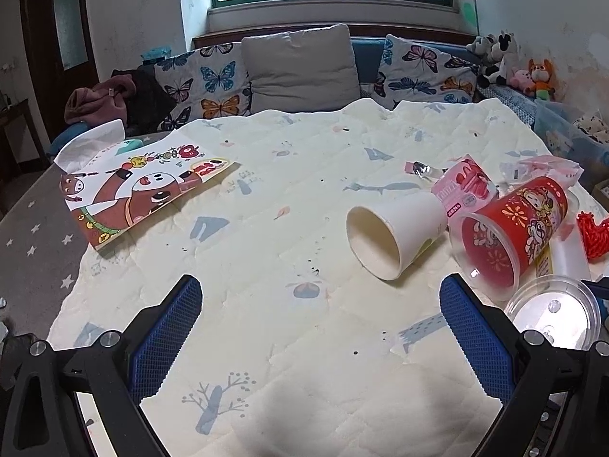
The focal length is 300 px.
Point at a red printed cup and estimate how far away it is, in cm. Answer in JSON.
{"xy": [503, 234], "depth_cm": 19.6}
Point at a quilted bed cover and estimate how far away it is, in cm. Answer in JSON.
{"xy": [312, 372], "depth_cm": 19.5}
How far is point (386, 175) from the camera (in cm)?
41.0
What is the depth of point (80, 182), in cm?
34.1
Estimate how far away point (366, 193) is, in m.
0.377
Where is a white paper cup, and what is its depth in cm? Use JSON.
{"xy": [400, 236], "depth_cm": 23.6}
